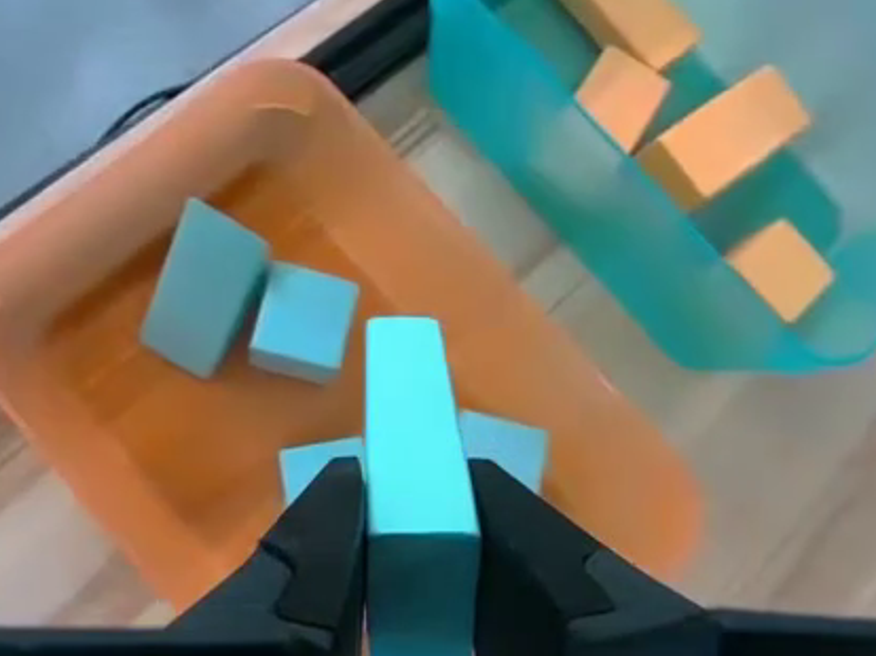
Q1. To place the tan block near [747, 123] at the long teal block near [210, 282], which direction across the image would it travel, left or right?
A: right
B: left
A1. B

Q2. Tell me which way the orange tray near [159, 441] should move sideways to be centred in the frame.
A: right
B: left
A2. A

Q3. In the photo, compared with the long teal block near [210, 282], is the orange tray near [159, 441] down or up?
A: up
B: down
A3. B

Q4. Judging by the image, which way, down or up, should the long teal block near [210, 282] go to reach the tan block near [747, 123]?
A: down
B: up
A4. B

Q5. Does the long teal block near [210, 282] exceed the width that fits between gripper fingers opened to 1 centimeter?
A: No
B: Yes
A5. B

